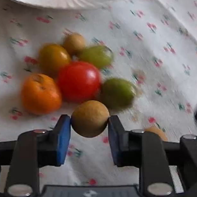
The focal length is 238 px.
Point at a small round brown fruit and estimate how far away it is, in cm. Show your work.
Location: (90, 118)
Edge pixels: (82, 136), (98, 101)
Size in pixels = √((98 - 82)² + (136 - 101)²) = 38 px
True size ≈ 2.4 cm
Depth = focal length · true size / size in pixels = 238 · 2.4 / 38 = 15.0 cm
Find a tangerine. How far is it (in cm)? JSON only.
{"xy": [41, 94], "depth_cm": 19.0}
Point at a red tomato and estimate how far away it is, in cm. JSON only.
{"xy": [79, 82], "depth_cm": 20.1}
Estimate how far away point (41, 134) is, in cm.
10.3
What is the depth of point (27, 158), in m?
0.078
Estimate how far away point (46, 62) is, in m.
0.221
